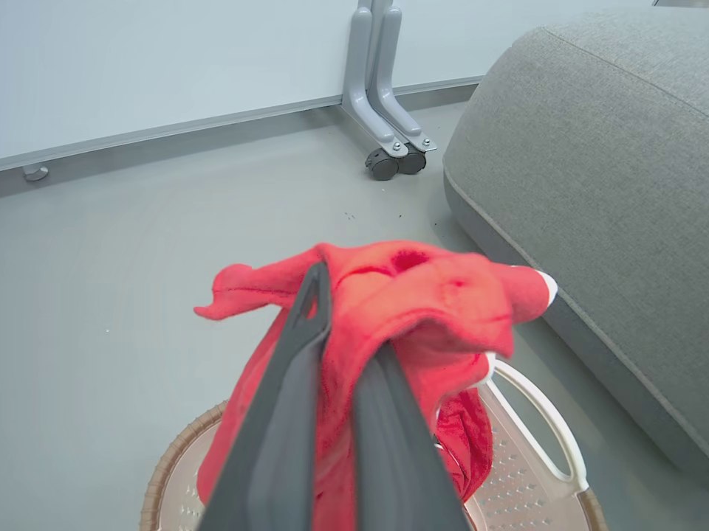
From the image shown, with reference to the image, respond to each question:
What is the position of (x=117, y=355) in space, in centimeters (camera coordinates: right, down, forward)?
(-29.0, 11.0, 42.0)

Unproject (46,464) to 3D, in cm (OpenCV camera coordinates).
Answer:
(-31.7, 20.8, 34.2)

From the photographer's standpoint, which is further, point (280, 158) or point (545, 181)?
point (280, 158)

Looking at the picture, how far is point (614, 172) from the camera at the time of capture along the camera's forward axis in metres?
0.355

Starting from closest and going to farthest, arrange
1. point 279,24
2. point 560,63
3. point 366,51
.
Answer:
point 560,63, point 279,24, point 366,51

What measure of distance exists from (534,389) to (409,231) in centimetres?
36.3

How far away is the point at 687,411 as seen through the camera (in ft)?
1.183

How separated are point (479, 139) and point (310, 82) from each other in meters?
0.359

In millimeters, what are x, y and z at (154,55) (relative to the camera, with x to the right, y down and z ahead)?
(-291, -309, 489)

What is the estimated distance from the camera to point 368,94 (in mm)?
734

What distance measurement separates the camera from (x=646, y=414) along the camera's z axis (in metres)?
0.412

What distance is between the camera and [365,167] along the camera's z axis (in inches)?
28.11

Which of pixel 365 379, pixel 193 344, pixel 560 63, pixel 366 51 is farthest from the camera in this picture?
pixel 366 51

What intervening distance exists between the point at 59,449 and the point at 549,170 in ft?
1.988

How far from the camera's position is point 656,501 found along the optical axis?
432mm

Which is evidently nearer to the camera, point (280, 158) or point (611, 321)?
point (611, 321)

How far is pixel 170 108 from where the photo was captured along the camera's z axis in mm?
558

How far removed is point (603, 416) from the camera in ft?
1.589

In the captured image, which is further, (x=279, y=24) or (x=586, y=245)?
(x=279, y=24)

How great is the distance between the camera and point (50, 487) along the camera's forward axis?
0.332m

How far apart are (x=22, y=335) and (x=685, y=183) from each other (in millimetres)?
716

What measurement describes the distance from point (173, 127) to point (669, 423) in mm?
772

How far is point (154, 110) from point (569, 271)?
24.80 inches
